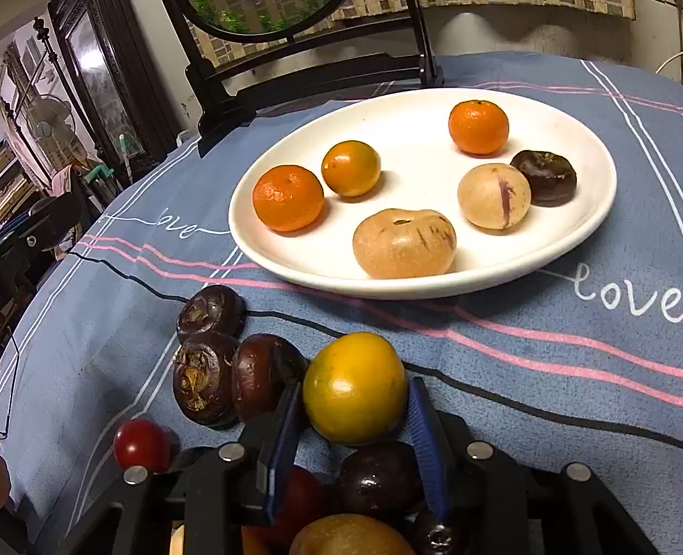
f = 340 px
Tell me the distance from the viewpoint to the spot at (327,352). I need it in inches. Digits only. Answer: 4.6
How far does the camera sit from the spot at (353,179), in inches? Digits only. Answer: 8.2
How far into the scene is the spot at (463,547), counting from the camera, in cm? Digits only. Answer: 6.7
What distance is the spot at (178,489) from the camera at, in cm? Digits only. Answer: 6.2
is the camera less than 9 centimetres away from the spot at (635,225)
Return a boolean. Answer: False
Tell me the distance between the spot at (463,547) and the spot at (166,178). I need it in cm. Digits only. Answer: 51.8
